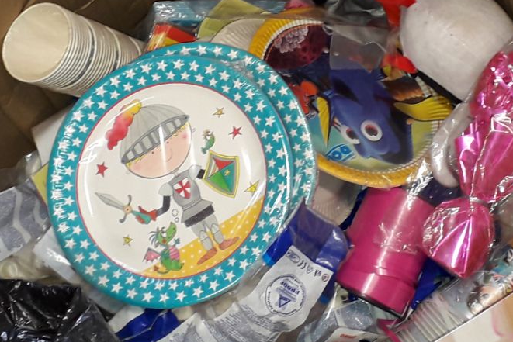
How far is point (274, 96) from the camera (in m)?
0.979
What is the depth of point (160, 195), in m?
0.960
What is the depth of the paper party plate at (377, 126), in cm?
101.4
